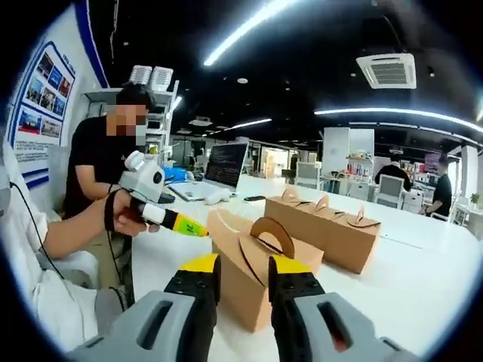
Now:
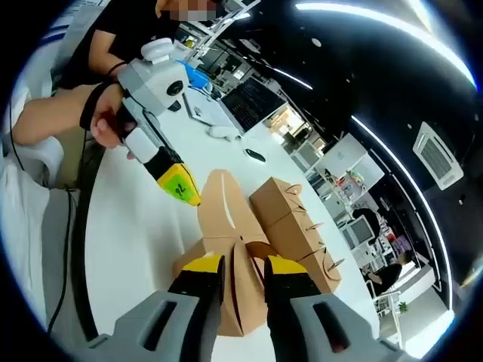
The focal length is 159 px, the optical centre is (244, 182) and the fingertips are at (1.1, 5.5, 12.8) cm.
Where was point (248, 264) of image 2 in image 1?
[258, 244]
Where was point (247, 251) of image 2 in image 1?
[252, 237]
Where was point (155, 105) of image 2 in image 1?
[152, 193]
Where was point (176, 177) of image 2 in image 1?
[184, 221]
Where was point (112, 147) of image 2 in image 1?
[135, 234]
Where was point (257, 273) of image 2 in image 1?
[271, 248]
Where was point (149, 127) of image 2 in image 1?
[154, 203]
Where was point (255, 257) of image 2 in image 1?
[261, 235]
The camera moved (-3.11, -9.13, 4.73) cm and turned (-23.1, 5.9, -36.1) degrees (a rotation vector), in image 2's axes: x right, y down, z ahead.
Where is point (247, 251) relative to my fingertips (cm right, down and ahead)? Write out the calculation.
In image 1: (252, 237)
Lens distortion: small
With the camera's turn undone = (252, 237) rotated by (23.1, -5.9, 36.1) degrees = (223, 164)
Disparity in y = 164 - 251 = -87 px
Pixels from centre = 164 - 182 = -18 px
Depth = (focal length * move down - pixels from centre * move ahead) / disparity = (159 * (-9.13) - (-18) * 4.73) / (-87) = (-1451.67 - (-85.14)) / (-87) = -1366.53 / (-87) = 15.7 cm
Right of the camera ~ 0.3 cm
Down from the camera ~ 7.3 cm
Offset = (right, down, depth) - fingertips = (0.3, 7.3, 15.7) - (1.1, 5.5, 12.8) = (-0.8, 1.8, 2.9) cm
Between the fingers? no
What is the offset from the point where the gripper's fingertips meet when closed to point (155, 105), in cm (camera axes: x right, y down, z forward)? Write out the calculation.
In image 1: (152, 193)
Lens distortion: large, but it mostly cancels out here
With the camera's turn undone = (152, 193) rotated by (23.1, -5.9, 36.1) degrees = (151, 52)
Disparity in y = 52 - 105 = -53 px
Pixels from centre = 52 - 182 = -130 px
Depth = (focal length * move down - pixels from centre * move ahead) / disparity = (159 * (-9.13) - (-130) * 4.73) / (-53) = (-1451.67 - (-614.9)) / (-53) = -836.77 / (-53) = 15.8 cm
Right of the camera ~ -11.1 cm
Down from the camera ~ -9.4 cm
Offset = (right, down, depth) - fingertips = (-11.1, -9.4, 15.8) - (1.1, 5.5, 12.8) = (-12.2, -14.9, 3.0) cm
Between the fingers? no
